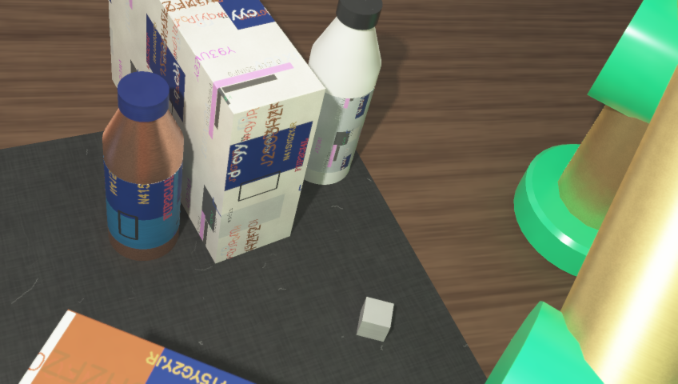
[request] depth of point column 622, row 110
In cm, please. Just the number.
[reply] 54.1
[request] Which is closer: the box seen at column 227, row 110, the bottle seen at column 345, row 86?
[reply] box
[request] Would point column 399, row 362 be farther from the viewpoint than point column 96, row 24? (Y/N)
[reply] N
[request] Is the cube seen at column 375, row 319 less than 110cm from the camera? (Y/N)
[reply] Y
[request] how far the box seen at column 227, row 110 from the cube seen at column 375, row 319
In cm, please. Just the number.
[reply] 18.4
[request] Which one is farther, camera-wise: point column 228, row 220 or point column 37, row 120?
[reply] point column 37, row 120
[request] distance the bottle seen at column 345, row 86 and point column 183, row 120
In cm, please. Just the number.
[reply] 11.6
